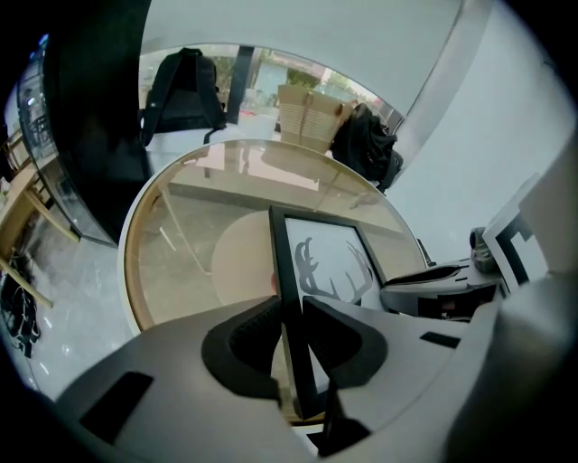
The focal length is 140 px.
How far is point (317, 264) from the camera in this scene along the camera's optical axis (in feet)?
0.419

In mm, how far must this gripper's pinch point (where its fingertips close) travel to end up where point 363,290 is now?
79

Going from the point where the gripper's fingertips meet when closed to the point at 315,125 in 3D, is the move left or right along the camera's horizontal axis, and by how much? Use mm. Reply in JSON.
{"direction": "right", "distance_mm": 100}

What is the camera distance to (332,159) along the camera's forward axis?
16.58 inches

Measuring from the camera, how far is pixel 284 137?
0.530m

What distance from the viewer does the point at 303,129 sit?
18.88 inches

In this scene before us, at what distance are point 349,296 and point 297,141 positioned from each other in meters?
0.590

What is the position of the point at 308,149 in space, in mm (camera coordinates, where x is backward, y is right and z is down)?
(-408, 64, -266)

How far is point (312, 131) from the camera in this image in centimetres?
48.8

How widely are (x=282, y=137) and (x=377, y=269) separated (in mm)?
618

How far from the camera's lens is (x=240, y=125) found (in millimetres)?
464

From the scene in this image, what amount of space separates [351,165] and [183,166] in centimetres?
61.2

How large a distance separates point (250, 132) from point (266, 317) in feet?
2.027

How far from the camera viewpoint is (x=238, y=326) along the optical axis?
2.32 inches

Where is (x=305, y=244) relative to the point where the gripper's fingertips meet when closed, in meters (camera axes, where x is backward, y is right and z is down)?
(-0.021, 0.008, -0.039)

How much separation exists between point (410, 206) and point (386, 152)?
20.00 inches

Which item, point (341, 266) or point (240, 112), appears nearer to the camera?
point (341, 266)

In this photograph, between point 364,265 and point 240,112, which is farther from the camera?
point 240,112

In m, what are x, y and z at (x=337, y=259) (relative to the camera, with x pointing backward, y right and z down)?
(-0.137, 0.051, 0.031)

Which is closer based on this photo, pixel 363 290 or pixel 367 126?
pixel 363 290

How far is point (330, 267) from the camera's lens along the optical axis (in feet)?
0.431

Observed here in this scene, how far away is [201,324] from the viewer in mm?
57

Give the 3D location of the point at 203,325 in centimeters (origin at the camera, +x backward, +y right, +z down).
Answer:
(-5.6, -4.5, 5.0)

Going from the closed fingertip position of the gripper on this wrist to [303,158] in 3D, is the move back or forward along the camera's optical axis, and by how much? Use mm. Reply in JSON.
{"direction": "forward", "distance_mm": 313}

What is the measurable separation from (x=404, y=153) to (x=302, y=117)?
0.574 m

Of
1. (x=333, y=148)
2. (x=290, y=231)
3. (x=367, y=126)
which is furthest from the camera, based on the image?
(x=333, y=148)

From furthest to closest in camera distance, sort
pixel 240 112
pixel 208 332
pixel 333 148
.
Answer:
pixel 333 148 → pixel 240 112 → pixel 208 332
